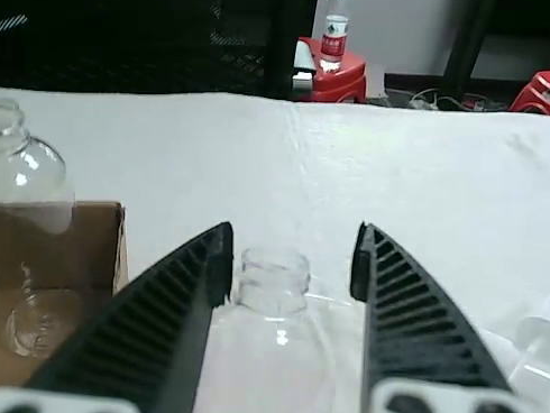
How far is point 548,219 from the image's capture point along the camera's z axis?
38.3cm

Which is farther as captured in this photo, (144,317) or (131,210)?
(131,210)

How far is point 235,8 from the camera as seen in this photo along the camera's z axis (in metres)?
0.58

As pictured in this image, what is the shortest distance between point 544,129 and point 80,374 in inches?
21.02

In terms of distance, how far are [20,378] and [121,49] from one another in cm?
47.0

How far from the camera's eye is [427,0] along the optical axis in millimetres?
1736

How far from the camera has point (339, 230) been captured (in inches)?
13.29

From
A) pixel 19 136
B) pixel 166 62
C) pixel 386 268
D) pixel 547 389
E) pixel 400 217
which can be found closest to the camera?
pixel 386 268

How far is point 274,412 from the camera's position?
0.23 meters

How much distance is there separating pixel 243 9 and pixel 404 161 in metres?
0.29

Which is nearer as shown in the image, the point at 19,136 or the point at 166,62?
the point at 19,136

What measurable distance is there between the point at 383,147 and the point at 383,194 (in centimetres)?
7.7

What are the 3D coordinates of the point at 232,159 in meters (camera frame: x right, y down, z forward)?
(-0.033, -0.037, 0.397)

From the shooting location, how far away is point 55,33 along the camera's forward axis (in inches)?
23.10

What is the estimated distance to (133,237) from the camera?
0.31 m

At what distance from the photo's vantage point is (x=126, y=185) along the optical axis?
0.35 metres

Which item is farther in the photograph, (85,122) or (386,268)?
(85,122)

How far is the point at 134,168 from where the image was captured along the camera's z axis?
0.37 m

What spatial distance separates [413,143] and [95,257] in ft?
1.00

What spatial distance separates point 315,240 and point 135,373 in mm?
242

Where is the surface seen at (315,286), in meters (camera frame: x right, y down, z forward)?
(0.023, 0.046, 0.290)

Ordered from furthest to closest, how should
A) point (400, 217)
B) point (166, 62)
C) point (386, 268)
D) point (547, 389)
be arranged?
point (166, 62)
point (400, 217)
point (547, 389)
point (386, 268)

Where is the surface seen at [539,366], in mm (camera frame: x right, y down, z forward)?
(137, 83, 266)
